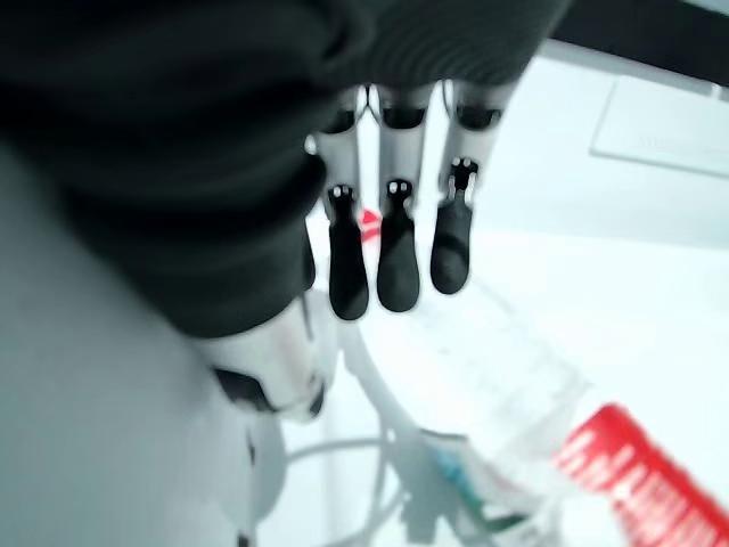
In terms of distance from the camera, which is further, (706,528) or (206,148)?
(706,528)

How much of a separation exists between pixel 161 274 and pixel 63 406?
0.023m

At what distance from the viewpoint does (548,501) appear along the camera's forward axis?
0.119 meters

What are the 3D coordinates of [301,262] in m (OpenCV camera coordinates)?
(-0.010, -0.006, 0.074)

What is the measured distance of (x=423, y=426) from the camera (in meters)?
0.146

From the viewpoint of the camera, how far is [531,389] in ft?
0.413

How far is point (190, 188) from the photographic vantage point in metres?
0.050

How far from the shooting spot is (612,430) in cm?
11.8

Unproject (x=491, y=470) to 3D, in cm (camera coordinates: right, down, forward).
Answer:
(5.0, 6.2, 12.5)

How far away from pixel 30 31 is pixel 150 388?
57 mm

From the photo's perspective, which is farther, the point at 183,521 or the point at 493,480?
the point at 493,480

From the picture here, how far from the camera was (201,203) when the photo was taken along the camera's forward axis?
5.3 centimetres

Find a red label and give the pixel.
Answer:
(647, 476)

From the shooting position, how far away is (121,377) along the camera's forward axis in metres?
0.063

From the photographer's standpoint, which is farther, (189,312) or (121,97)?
(189,312)

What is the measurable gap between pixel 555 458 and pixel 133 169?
139 millimetres

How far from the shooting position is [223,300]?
6.8cm

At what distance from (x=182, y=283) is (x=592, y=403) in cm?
13.3
